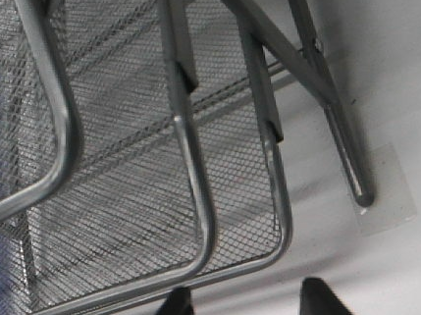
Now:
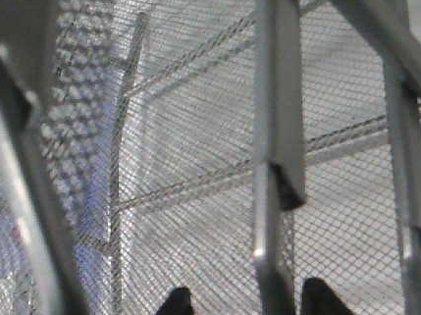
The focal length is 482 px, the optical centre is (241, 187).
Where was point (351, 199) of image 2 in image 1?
[229, 149]
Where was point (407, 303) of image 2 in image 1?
[271, 179]
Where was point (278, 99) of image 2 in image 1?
[174, 26]
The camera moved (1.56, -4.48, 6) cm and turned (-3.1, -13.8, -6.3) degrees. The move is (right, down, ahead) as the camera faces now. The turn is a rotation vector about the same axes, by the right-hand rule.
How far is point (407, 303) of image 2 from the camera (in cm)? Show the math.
Match in image 1: (271, 179)
Lens distortion: small
Without the rotation = (271, 179) rotated by (3.1, 13.8, 6.3) degrees = (394, 162)
Shift in y = 162 − 303 = -141 px
Pixels from centre = 162 − 187 = -25 px
Depth = (focal length × move down − pixels from centre × move ahead) ÷ shift = (482 × (-4.48) − (-25) × 6) ÷ (-141) = (-2159.36 − (-150)) ÷ (-141) = -2009.36 ÷ (-141) = 14.3 cm
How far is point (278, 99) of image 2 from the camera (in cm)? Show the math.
Match in image 1: (174, 26)
Lens distortion: small
Without the rotation = (174, 26) rotated by (3.1, 13.8, 6.3) degrees = (310, -4)
Shift in y = -4 − 99 = -103 px
Pixels from centre = -4 − 187 = -191 px
Depth = (focal length × move down − pixels from centre × move ahead) ÷ shift = (482 × (-4.48) − (-191) × 6) ÷ (-103) = (-2159.36 − (-1146)) ÷ (-103) = -1013.36 ÷ (-103) = 9.8 cm
